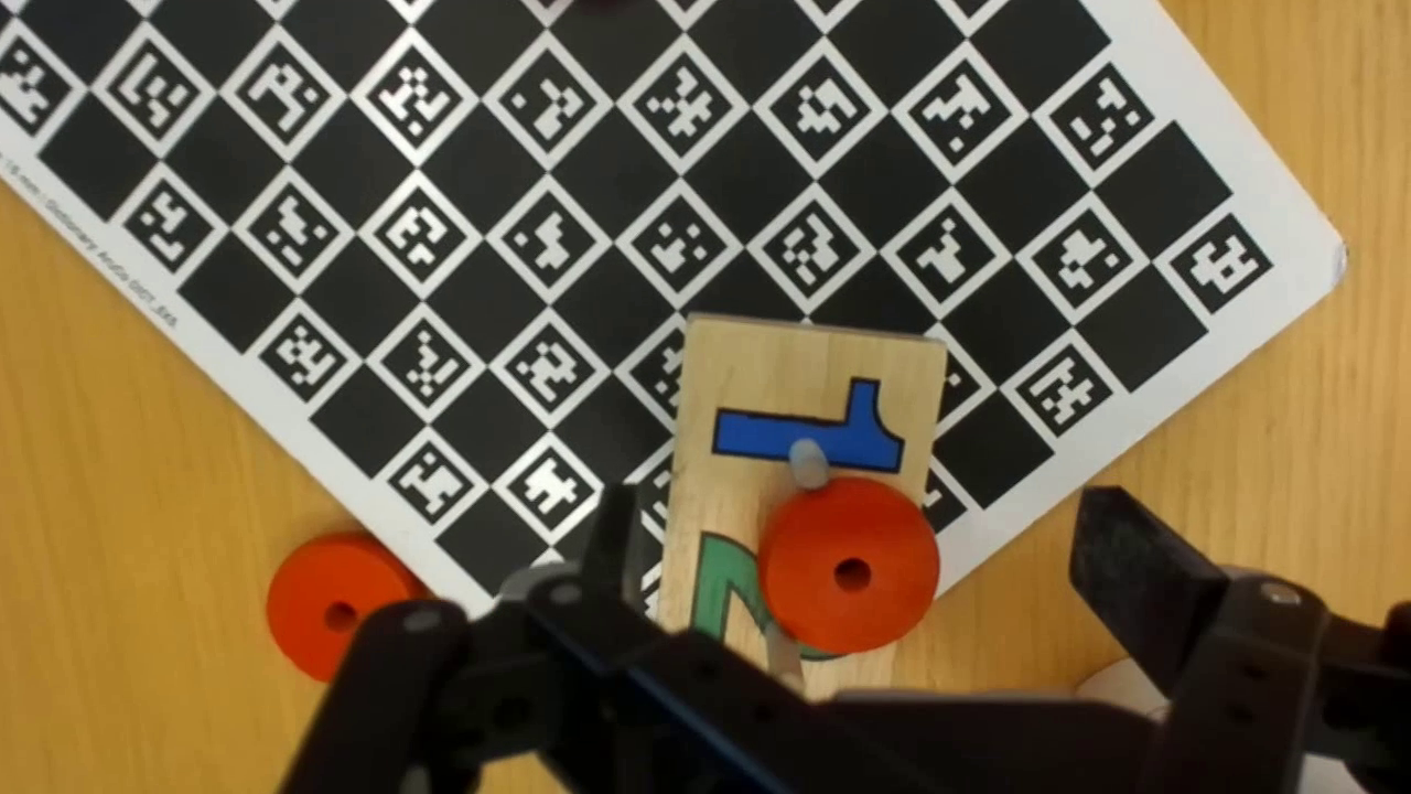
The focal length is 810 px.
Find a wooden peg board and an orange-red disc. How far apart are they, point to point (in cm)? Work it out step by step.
Wooden peg board: at (766, 367), depth ≈ 16.3 cm
Orange-red disc: at (850, 558), depth ≈ 16.2 cm
Gap in the image plane ≈ 4.2 cm
Depth gap = 16.3 − 16.2 = 0.1 cm
Straight-line distance = √(gap in the image plane² + depth gap²) = √(4.2² + 0.1²) = 4.2 cm
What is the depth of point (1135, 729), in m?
0.09
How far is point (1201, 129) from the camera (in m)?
0.16
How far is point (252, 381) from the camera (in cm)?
18.5
